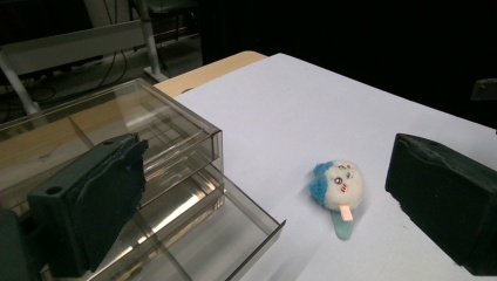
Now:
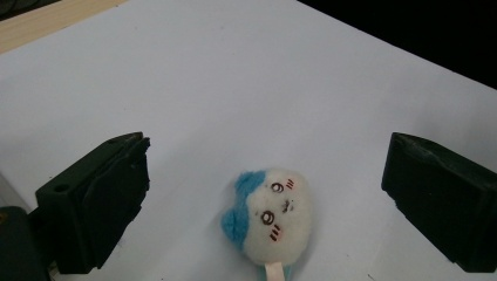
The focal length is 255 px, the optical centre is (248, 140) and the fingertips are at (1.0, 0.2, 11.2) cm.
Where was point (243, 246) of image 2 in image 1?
[325, 196]
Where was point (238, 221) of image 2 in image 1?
[321, 183]
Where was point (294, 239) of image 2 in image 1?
[355, 192]
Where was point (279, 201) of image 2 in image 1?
[344, 173]
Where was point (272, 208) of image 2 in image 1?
[340, 175]
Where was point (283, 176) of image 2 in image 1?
[344, 162]
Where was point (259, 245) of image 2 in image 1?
[335, 194]
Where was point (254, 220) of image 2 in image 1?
[331, 182]
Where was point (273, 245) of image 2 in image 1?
[343, 194]
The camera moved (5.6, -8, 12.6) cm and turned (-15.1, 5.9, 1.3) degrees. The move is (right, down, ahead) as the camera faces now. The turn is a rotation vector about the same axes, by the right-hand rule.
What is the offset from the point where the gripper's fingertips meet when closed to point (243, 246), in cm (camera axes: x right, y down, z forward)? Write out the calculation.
In image 1: (325, 196)
Lens distortion: small
With the camera's turn undone = (325, 196) rotated by (15.1, -5.9, -1.3) degrees = (296, 126)
Parallax in y = 126 - 246 = -120 px
Pixels from centre = 126 - 140 = -14 px
Depth = (focal length * move down - pixels from centre * move ahead) / parallax = (255 * (-8) - (-14) * 12.6) / (-120) = (-2040 - (-176.4)) / (-120) = -1863.6 / (-120) = 15.5 cm
Right of the camera = (x - centre x) * depth / focal length = (243 - 248) * 15.5 / 255 = -0.3 cm
Down from the camera = (y - centre y) * depth / focal length = (246 - 140) * 15.5 / 255 = 6.4 cm
Offset = (right, down, depth) - fingertips = (-0.3, 6.4, 15.5) - (1.0, 0.2, 11.2) = (-1.3, 6.2, 4.3) cm
Between the fingers? no
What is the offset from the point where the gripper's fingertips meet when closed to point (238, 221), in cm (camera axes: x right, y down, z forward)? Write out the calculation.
In image 1: (321, 183)
Lens distortion: small
With the camera's turn undone = (321, 183) rotated by (15.1, -5.9, -1.3) degrees = (293, 114)
Parallax in y = 114 - 221 = -107 px
Pixels from centre = 114 - 140 = -26 px
Depth = (focal length * move down - pixels from centre * move ahead) / parallax = (255 * (-8) - (-26) * 12.6) / (-107) = (-2040 - (-327.6)) / (-107) = -1712.4 / (-107) = 16.0 cm
Right of the camera = (x - centre x) * depth / focal length = (238 - 248) * 16.0 / 255 = -0.6 cm
Down from the camera = (y - centre y) * depth / focal length = (221 - 140) * 16.0 / 255 = 5.1 cm
Offset = (right, down, depth) - fingertips = (-0.6, 5.1, 16.0) - (1.0, 0.2, 11.2) = (-1.6, 4.9, 4.8) cm
Between the fingers? no
